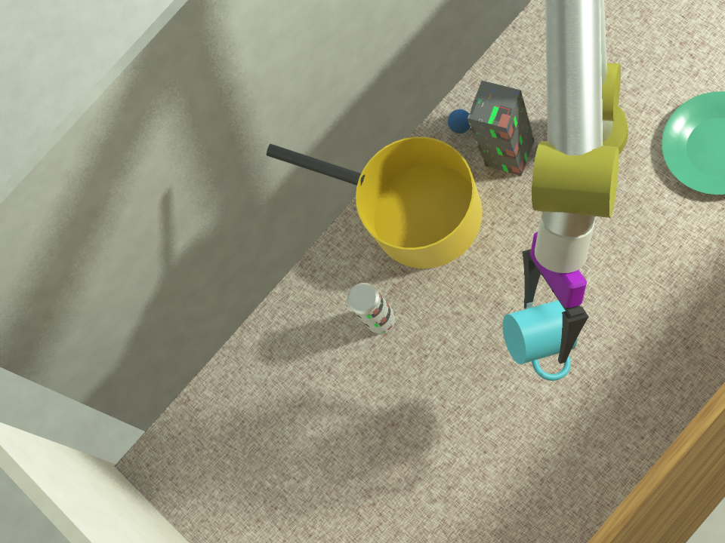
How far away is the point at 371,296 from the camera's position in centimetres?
203.3

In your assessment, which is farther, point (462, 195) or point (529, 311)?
point (462, 195)

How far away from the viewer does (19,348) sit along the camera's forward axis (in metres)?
2.302

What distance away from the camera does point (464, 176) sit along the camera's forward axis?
2.194m

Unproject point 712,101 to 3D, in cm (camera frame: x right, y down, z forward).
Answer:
(58.8, -28.6, 211.9)

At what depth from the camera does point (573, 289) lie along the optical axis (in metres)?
1.681

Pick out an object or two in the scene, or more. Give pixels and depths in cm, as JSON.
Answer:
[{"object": "ball", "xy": [458, 121], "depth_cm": 219.1}, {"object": "box", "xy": [501, 127], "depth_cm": 199.0}]

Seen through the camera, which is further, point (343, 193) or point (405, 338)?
point (343, 193)

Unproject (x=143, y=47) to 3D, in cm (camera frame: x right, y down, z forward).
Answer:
(-35.1, -35.9, 202.4)

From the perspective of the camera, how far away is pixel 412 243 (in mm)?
2184

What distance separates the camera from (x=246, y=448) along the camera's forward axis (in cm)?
214.8

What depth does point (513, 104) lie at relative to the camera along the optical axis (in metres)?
1.995

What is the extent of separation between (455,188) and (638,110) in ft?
1.113

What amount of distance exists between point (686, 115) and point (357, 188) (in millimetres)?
569

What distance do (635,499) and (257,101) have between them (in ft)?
3.873

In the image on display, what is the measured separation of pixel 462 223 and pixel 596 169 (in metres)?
0.512

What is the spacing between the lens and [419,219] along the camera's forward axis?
2194 millimetres

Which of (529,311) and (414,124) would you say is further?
(414,124)
